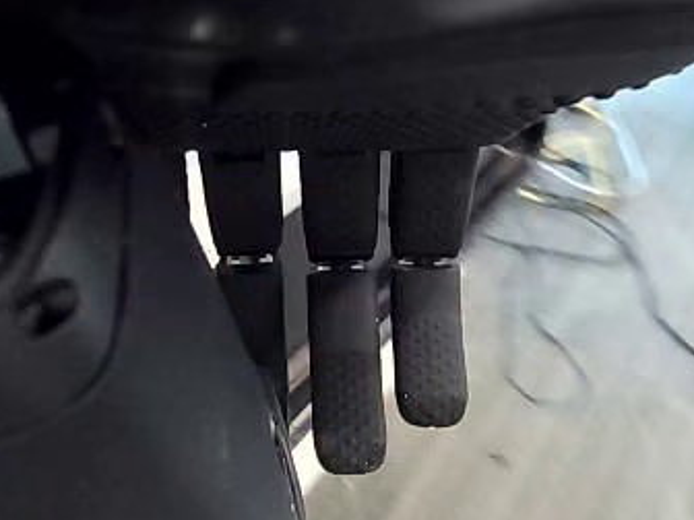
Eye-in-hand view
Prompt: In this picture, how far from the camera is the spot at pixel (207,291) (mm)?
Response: The spot at pixel (207,291) sits about 75 mm away.

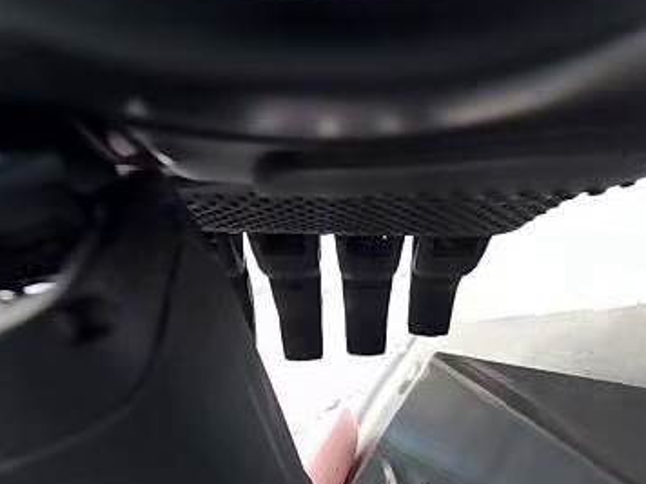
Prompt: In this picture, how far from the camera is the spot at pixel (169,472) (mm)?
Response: The spot at pixel (169,472) sits about 57 mm away.

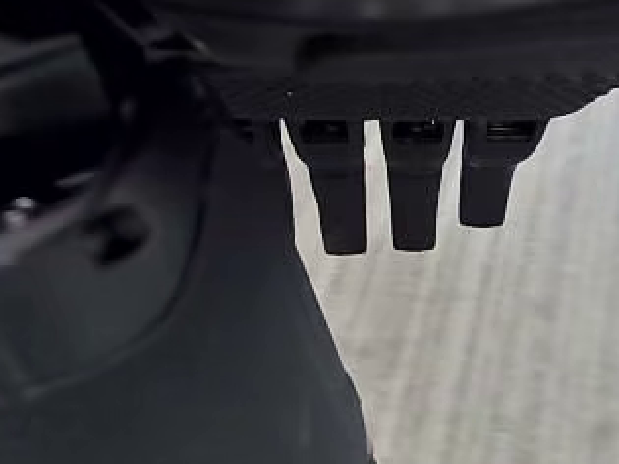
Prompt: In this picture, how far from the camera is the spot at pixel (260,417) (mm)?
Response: The spot at pixel (260,417) sits about 69 mm away.

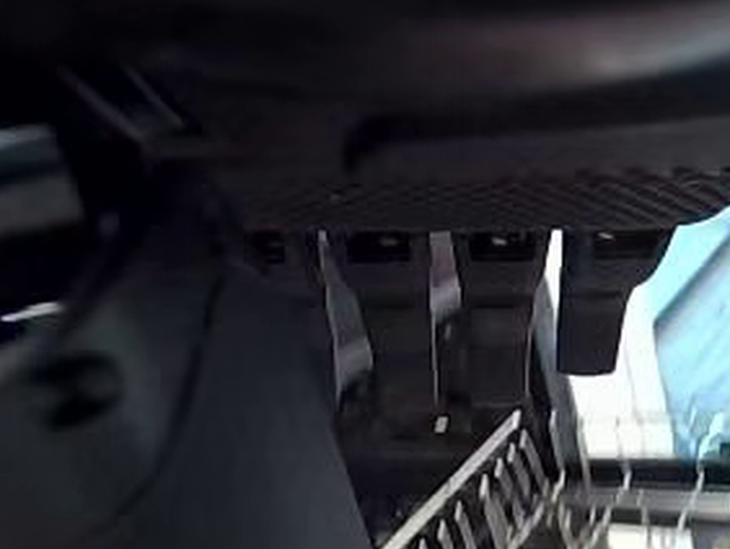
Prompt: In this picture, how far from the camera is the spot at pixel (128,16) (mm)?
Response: The spot at pixel (128,16) sits about 54 mm away.

